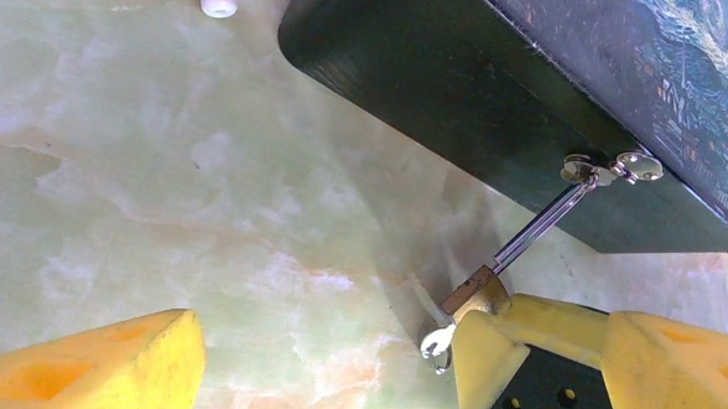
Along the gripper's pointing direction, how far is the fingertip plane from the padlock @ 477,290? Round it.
7 cm
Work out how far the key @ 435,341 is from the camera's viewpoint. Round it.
20 cm
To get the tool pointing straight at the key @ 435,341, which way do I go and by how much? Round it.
right: 1 cm, down: 9 cm
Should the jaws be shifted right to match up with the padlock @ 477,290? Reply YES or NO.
YES
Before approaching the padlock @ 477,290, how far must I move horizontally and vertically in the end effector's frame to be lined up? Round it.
right: 3 cm, down: 7 cm
